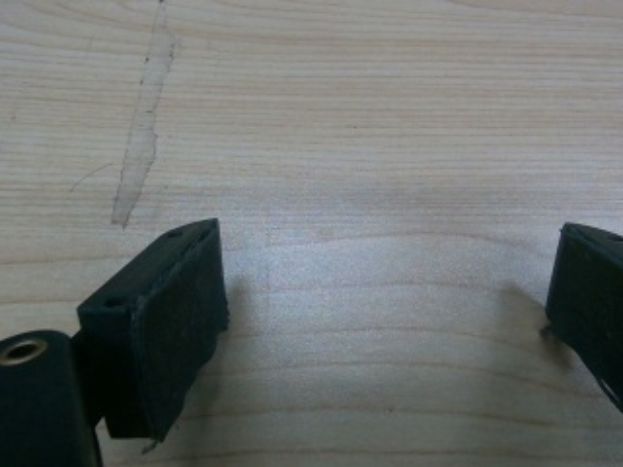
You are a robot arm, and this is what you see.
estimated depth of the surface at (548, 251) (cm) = 14
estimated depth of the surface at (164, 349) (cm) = 8
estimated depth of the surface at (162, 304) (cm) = 8
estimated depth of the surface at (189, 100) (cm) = 18
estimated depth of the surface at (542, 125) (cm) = 17
